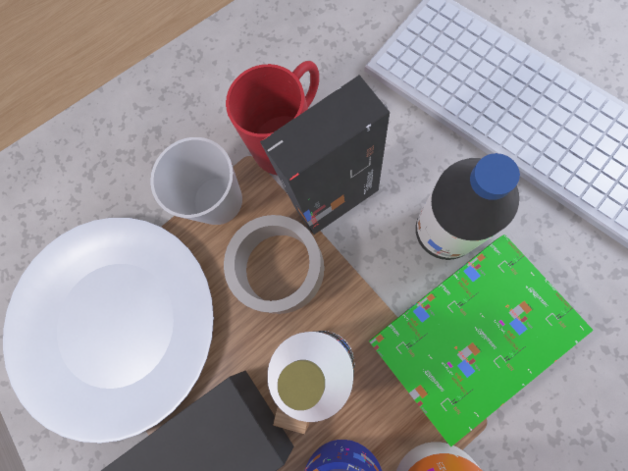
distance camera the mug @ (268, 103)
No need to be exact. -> Approx. 48 centimetres.
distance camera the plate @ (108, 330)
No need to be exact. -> Approx. 48 centimetres.
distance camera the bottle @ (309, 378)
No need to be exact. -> Approx. 27 centimetres.
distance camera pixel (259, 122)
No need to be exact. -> Approx. 50 centimetres.
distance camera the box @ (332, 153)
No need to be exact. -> Approx. 31 centimetres.
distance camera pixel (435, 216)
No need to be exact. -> Approx. 37 centimetres.
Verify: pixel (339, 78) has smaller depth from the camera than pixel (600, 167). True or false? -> False.
